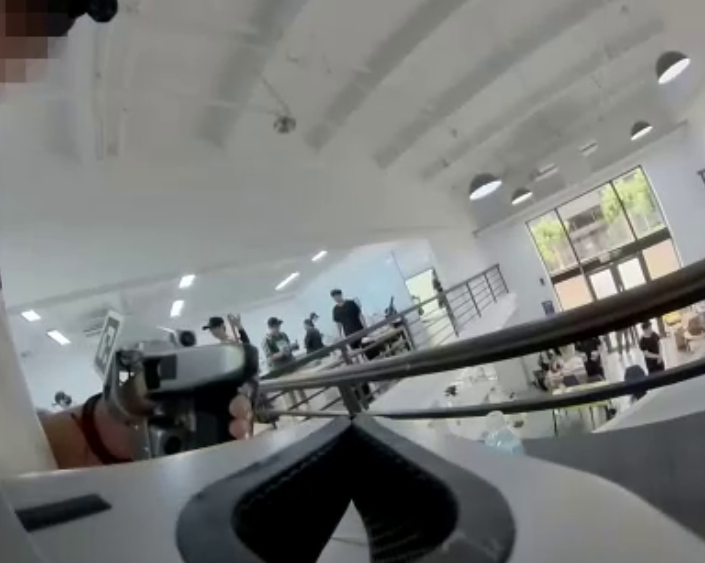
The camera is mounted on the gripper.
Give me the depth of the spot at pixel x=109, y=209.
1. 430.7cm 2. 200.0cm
2. 200.0cm
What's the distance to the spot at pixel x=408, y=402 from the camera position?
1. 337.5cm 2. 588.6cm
1. 337.5cm
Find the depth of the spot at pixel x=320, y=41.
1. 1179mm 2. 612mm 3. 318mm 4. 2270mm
4. 2270mm
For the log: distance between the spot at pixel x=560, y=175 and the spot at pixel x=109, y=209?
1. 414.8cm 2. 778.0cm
2. 778.0cm
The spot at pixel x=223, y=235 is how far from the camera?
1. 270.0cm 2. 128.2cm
1. 270.0cm
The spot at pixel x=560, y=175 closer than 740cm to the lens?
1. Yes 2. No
1. Yes
